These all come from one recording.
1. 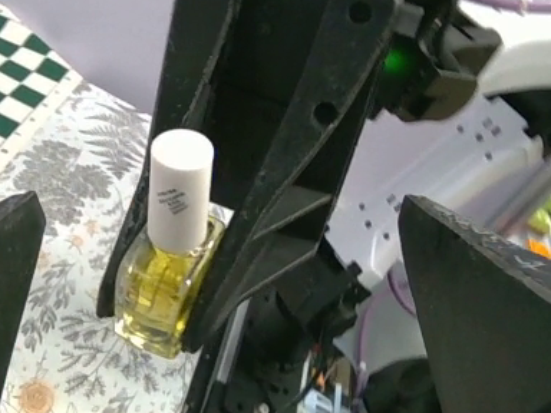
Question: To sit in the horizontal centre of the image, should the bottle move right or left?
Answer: right

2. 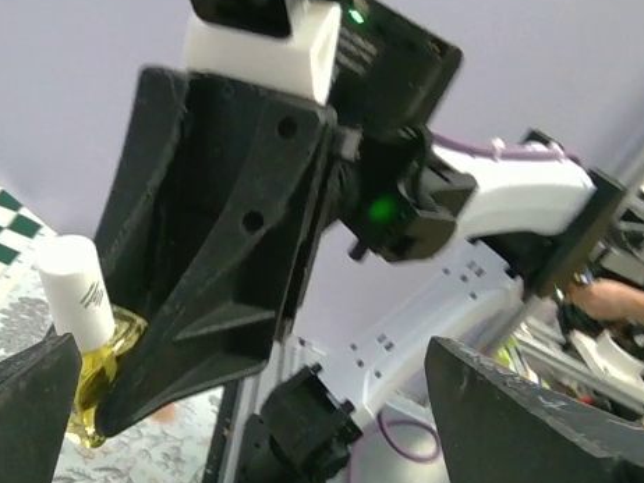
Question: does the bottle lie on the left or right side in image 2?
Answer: left

